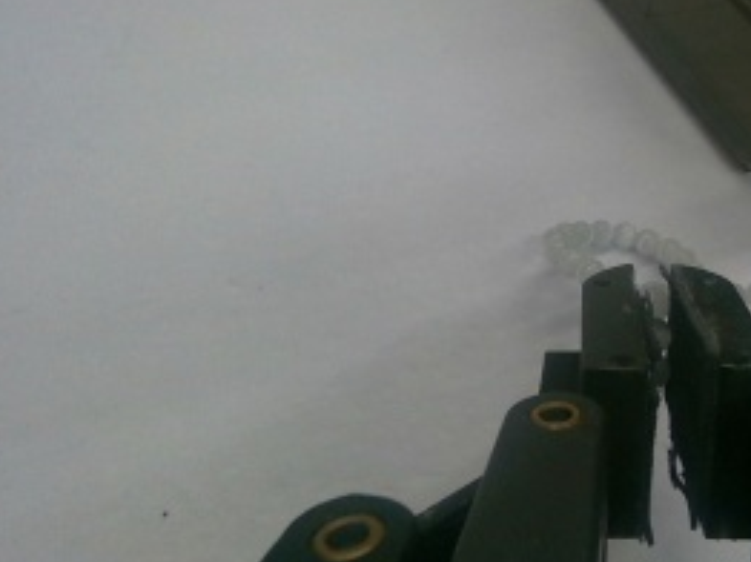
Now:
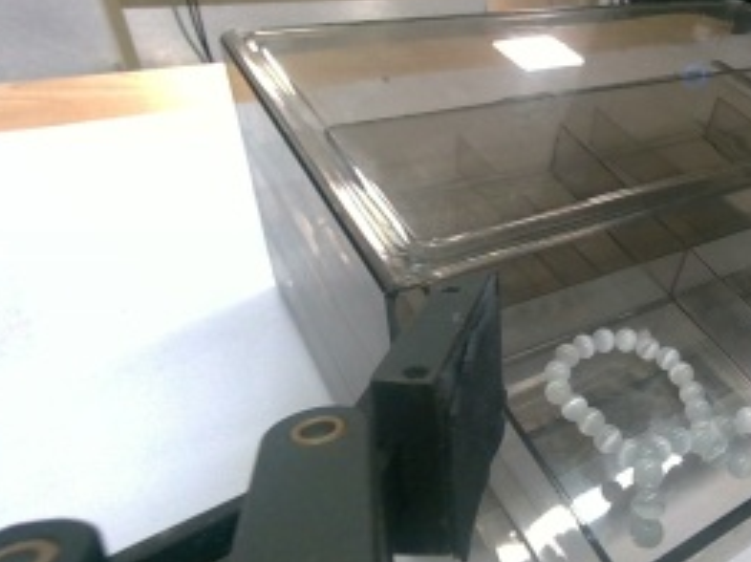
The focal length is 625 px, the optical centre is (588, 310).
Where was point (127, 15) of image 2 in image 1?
out of view
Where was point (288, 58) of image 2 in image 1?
out of view
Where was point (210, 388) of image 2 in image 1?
[486, 3]
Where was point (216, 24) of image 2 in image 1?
out of view
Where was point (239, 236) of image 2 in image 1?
out of view
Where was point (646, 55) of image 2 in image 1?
out of view
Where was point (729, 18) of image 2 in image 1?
out of view
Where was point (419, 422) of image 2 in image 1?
on the gripper
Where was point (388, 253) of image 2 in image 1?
out of view
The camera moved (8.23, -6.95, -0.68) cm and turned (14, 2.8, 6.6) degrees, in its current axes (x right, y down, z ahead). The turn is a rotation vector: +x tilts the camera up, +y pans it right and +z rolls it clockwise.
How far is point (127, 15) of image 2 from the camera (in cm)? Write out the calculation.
Match in image 1: out of view, so can't triangulate
Depth by eye ~ 127.0 cm
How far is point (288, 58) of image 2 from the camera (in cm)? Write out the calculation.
Match in image 1: out of view, so can't triangulate
Depth by eye ~ 19.2 cm
